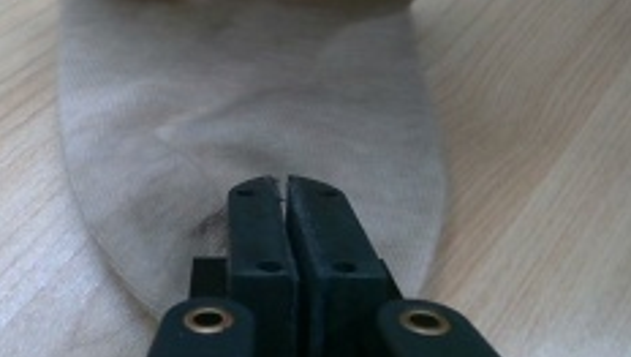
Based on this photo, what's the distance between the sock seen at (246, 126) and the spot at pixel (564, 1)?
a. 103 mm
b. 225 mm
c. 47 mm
a
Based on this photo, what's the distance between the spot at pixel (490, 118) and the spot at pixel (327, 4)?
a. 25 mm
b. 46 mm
b
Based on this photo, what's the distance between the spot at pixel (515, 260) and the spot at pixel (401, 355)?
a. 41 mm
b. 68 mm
b
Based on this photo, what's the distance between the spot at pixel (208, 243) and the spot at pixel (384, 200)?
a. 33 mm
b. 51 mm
a
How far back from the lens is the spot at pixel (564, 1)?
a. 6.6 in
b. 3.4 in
a
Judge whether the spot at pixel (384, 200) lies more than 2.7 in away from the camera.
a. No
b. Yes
b
